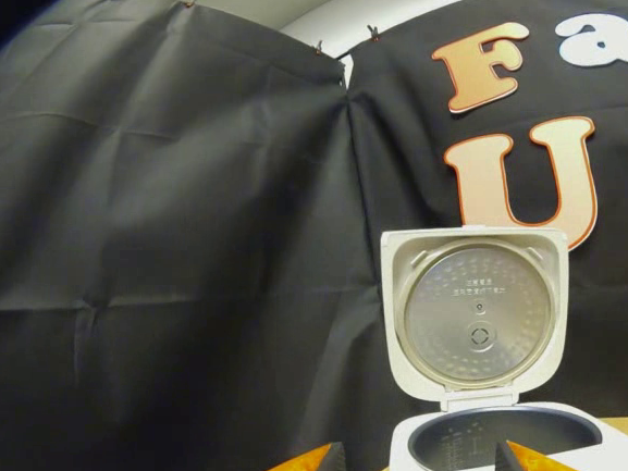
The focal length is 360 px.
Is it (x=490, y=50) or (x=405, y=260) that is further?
(x=490, y=50)

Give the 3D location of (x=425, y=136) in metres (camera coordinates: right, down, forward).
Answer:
(0.278, -0.313, 0.876)

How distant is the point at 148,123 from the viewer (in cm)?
69.8

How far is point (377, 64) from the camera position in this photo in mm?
1099

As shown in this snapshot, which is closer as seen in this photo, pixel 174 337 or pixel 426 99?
pixel 174 337

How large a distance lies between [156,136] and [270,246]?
0.40 metres

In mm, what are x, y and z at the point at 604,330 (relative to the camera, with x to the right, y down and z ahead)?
(510, 174, 437)

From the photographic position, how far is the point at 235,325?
681mm

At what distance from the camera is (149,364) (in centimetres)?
54.7

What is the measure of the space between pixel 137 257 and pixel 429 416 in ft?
1.90

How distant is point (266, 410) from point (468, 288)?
20.46 inches

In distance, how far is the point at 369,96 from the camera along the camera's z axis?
1.08 metres

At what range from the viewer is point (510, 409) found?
33.5cm

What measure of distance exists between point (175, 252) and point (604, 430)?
73.5 cm

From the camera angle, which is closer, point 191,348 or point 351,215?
point 191,348

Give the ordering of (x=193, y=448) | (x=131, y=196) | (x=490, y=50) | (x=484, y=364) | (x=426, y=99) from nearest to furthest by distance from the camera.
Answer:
1. (x=484, y=364)
2. (x=193, y=448)
3. (x=131, y=196)
4. (x=490, y=50)
5. (x=426, y=99)

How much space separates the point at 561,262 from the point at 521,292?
0.07m

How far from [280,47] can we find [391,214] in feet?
2.65

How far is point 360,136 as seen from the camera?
1.06m

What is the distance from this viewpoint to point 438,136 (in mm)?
817

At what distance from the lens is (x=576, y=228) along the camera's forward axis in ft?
1.59

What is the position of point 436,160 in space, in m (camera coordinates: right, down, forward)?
(0.295, -0.224, 0.825)

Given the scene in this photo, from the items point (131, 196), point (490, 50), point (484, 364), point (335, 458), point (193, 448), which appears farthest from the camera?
point (490, 50)
